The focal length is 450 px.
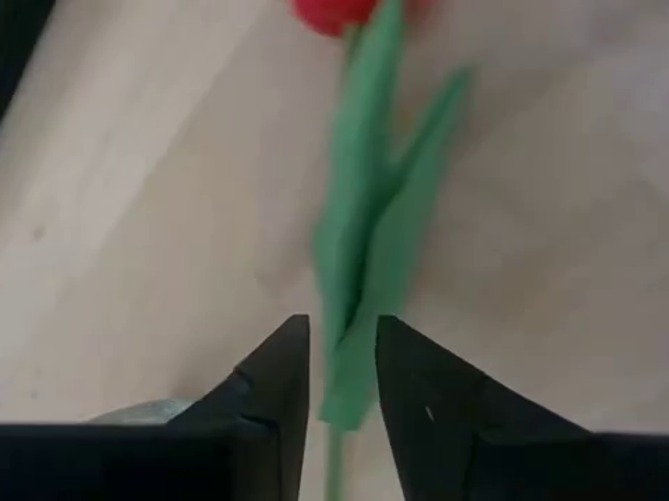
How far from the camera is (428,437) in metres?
0.074

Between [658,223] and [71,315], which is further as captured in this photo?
[71,315]

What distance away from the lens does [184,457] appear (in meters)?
0.034

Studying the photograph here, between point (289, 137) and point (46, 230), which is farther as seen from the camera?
point (46, 230)

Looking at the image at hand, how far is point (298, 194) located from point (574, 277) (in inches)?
3.05

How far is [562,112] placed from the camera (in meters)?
0.111

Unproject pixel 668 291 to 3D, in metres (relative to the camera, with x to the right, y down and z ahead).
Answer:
(0.079, 0.010, 0.113)

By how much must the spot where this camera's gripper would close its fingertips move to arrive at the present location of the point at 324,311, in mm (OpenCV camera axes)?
(-6, -2, 22)

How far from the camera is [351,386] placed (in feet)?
0.446

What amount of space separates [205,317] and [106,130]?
0.246 feet

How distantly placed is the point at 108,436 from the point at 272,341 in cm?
5.4

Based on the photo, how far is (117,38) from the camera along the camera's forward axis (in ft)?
0.469

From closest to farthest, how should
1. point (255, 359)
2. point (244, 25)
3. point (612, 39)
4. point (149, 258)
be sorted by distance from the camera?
point (255, 359) → point (612, 39) → point (244, 25) → point (149, 258)

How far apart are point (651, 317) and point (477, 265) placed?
0.042m

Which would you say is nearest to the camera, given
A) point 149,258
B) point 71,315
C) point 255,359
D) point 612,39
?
point 255,359

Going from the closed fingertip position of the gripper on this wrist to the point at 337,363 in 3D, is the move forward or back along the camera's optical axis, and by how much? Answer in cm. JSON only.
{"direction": "forward", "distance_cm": 2.3}

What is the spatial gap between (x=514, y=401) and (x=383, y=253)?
59 mm

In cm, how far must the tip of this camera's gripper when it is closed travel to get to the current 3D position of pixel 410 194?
3.8

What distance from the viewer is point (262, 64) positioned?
130mm

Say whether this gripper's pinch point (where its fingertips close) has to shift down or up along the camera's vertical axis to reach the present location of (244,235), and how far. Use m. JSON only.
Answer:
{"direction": "up", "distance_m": 0.024}

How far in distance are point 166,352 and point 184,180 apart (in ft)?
0.223

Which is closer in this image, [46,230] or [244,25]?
[244,25]

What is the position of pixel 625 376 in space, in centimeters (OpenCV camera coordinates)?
(7.4, 3.2, 12.0)

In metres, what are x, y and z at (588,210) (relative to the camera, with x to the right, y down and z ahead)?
(0.061, -0.010, 0.114)

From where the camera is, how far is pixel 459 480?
64 mm

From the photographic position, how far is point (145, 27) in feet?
0.455

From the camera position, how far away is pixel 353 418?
0.141m
